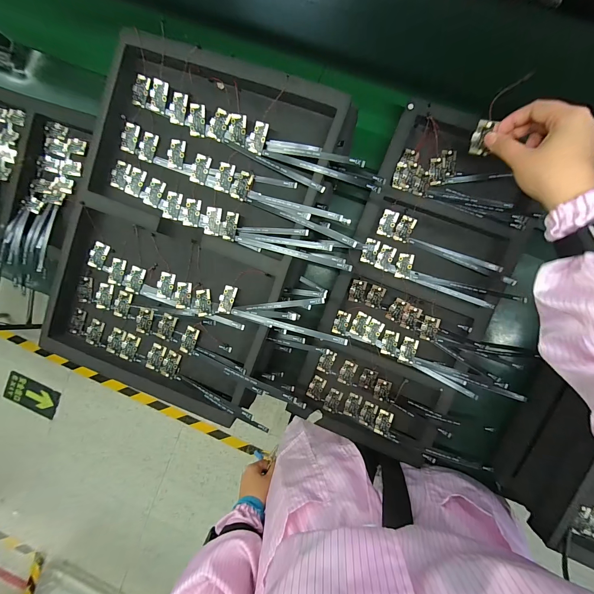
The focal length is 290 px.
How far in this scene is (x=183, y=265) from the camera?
0.398 metres

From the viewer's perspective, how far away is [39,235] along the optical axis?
463mm

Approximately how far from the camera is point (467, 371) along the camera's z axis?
40.9 centimetres

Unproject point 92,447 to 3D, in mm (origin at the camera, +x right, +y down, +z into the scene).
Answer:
(-981, 725, 1370)

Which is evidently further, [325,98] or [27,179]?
[27,179]

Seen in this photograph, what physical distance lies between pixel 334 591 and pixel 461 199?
45.5 centimetres

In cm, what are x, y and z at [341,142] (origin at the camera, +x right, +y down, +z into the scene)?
(5.7, -19.7, 36.3)

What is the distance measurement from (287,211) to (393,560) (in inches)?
13.36

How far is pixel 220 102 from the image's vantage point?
0.369m

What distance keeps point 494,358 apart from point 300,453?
32.9 centimetres

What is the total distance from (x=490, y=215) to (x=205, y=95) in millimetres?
420

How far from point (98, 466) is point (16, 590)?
86.7cm

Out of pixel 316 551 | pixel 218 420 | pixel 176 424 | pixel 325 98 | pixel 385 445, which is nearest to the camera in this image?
pixel 316 551

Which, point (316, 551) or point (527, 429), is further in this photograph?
point (527, 429)

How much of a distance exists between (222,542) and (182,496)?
1.175 metres

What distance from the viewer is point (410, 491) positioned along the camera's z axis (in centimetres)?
34.9

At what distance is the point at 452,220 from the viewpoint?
0.411 meters

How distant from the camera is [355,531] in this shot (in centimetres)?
23.0

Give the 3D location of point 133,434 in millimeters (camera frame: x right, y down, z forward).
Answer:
(-779, 651, 1355)

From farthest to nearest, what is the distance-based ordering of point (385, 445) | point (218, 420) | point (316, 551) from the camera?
point (385, 445) > point (218, 420) > point (316, 551)

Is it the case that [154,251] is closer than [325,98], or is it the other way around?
[325,98]

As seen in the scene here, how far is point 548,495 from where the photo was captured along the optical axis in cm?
35.6

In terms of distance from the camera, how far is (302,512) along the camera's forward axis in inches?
13.70
